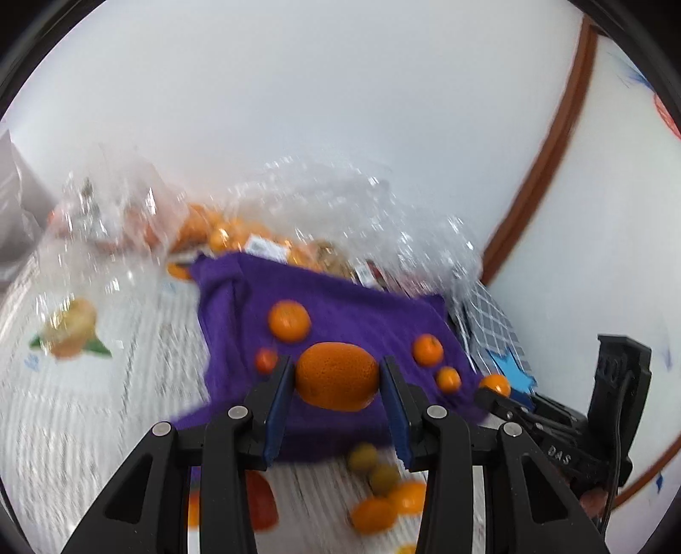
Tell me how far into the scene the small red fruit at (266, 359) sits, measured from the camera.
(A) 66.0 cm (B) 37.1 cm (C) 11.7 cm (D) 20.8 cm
D
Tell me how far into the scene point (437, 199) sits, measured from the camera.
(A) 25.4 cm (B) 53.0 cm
B
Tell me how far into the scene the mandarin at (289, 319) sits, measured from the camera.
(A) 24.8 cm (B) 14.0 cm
A
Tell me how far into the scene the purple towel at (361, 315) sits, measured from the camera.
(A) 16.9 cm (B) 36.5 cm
B
